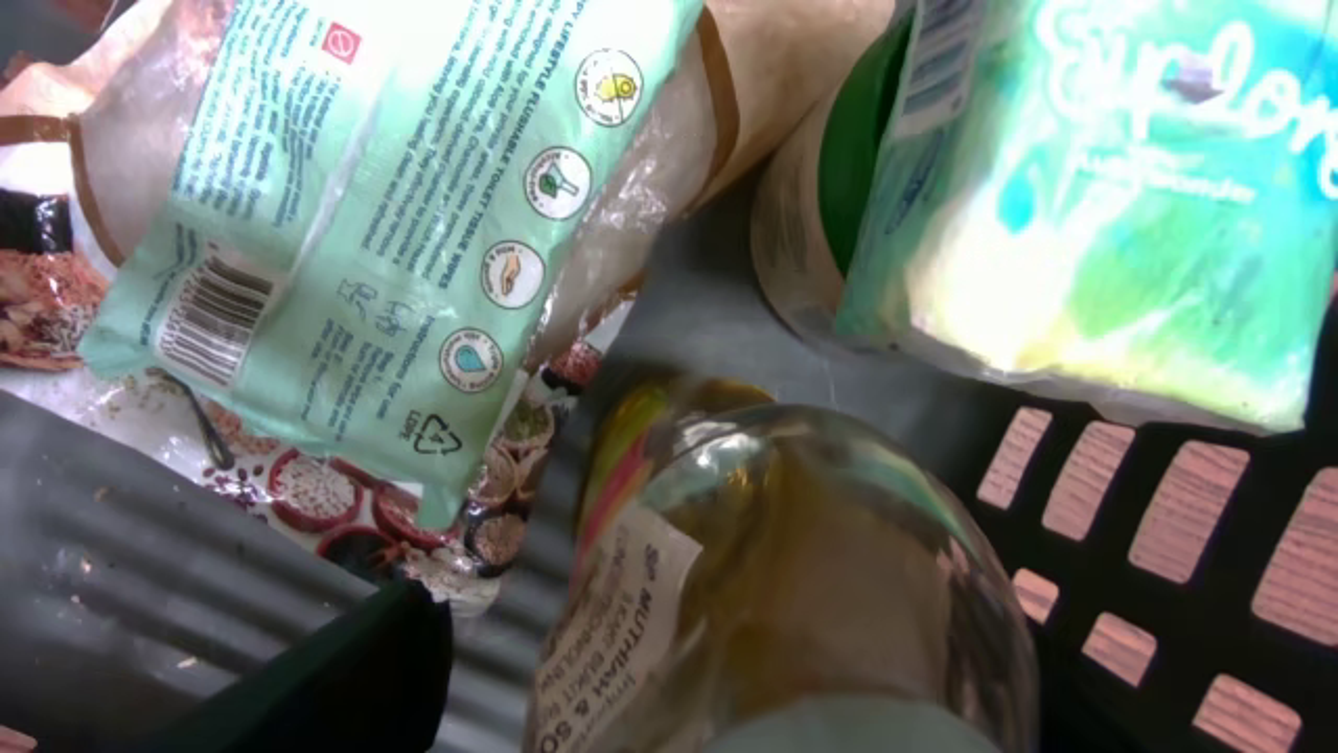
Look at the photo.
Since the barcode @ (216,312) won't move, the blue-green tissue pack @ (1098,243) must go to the left in the image to meet it.
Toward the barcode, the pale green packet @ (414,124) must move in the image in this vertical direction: down.
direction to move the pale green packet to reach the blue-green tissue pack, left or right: right
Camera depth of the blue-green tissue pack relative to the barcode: closer.
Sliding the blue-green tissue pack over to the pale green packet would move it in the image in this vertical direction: up.
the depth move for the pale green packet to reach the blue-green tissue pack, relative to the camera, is closer
